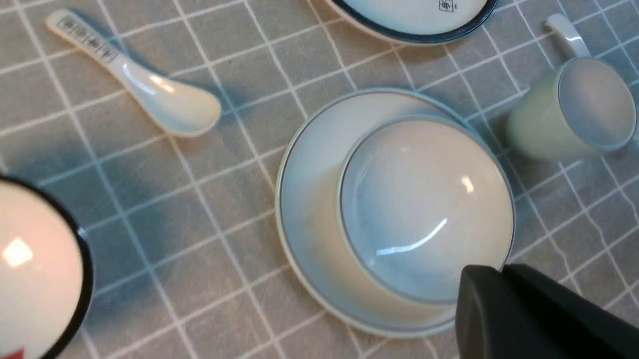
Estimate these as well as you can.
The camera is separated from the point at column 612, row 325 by 0.080 m.
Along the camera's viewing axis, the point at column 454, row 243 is 0.319 m out.
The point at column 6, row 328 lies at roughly 0.239 m from the camera.
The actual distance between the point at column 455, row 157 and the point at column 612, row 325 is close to 0.246 m.
